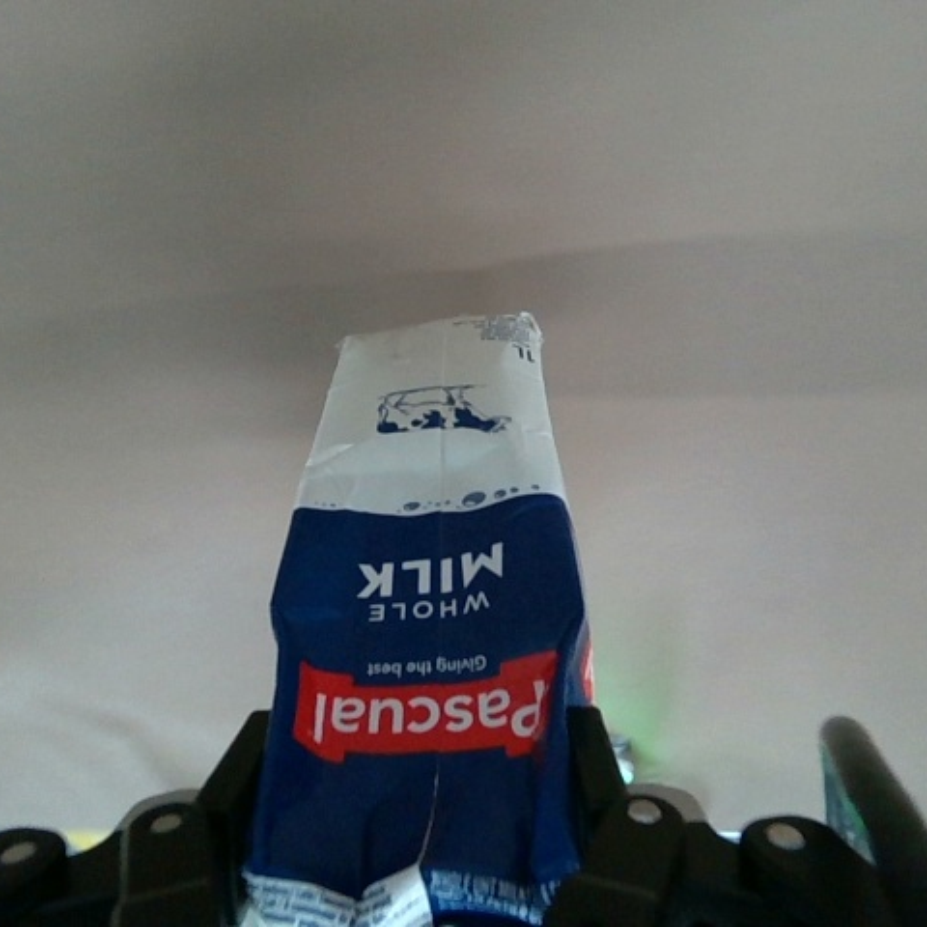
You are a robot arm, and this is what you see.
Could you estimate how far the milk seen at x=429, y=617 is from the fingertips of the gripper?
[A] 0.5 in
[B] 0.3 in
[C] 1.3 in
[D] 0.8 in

[C]

